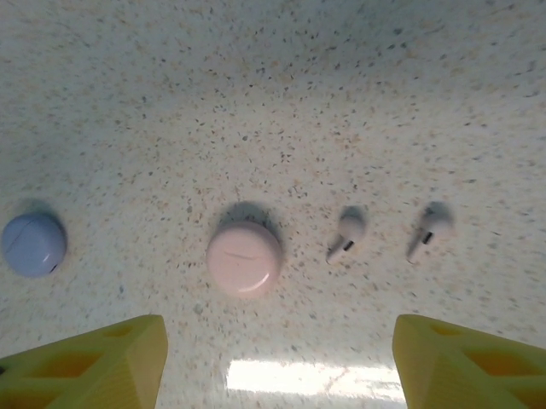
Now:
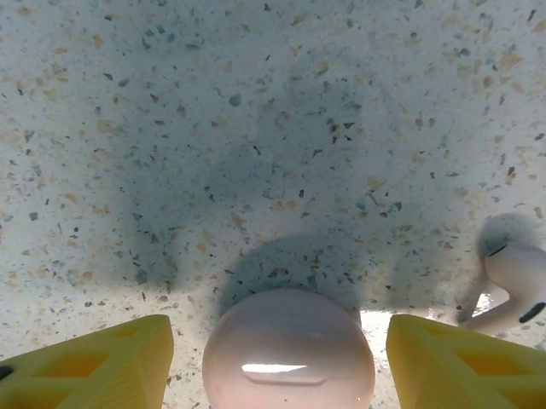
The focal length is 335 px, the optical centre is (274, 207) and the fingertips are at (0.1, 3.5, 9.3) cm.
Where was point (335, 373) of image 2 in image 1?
[260, 255]
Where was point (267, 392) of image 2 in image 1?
[231, 258]
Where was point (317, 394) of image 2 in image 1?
[252, 264]
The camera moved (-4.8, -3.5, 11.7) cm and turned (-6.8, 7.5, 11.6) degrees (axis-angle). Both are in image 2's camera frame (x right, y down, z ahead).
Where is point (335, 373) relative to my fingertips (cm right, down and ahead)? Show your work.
Same point in image 1: (260, 255)
Lens distortion: small
Corrected for the turn = (260, 255) rotated by (6.8, -7.5, -11.6) degrees = (222, 222)
Disparity in y = 222 - 373 = -151 px
Pixels from centre = 222 - 207 = 15 px
Depth = (focal length * move down - pixels from centre * move ahead) / disparity = (335 * (-3.5) - 15 * 11.7) / (-151) = (-1172.5 - 175.5) / (-151) = -1348 / (-151) = 8.9 cm
Right of the camera = (x - centre x) * depth / focal length = (335 - 274) * 8.9 / 335 = 1.6 cm
Down from the camera = (y - centre y) * depth / focal length = (373 - 207) * 8.9 / 335 = 4.4 cm
From the fingertips = (right, down, depth) - fingertips = (1.6, 4.4, 8.9) - (0.1, 3.5, 9.3) = (1.5, 0.9, -0.4) cm
Between the fingers? yes
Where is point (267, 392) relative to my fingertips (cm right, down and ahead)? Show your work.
Same point in image 1: (231, 258)
Lens distortion: small
Corrected for the turn = (231, 258) rotated by (6.8, -7.5, -11.6) degrees = (194, 231)
Disparity in y = 231 - 392 = -161 px
Pixels from centre = 231 - 207 = 24 px
Depth = (focal length * move down - pixels from centre * move ahead) / disparity = (335 * (-3.5) - 24 * 11.7) / (-161) = (-1172.5 - 280.8) / (-161) = -1453.3 / (-161) = 9.0 cm
Right of the camera = (x - centre x) * depth / focal length = (267 - 274) * 9.0 / 335 = -0.2 cm
Down from the camera = (y - centre y) * depth / focal length = (392 - 207) * 9.0 / 335 = 5.0 cm
From the fingertips = (right, down, depth) - fingertips = (-0.2, 5.0, 9.0) - (0.1, 3.5, 9.3) = (-0.3, 1.5, -0.3) cm
Between the fingers? maybe
